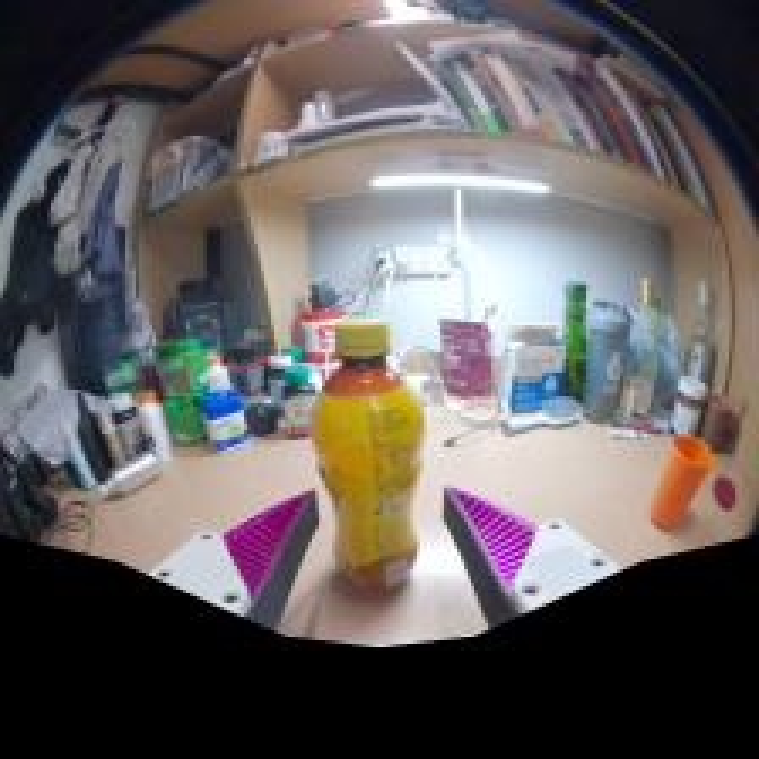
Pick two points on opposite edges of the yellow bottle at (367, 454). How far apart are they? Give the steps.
Physical size: about 5.4 cm
Opposite edges: (320, 454), (418, 454)
Size in the image = 418 - 320 = 98 px
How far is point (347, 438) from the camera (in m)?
0.147
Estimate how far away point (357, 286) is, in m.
0.764
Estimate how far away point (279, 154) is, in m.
0.364
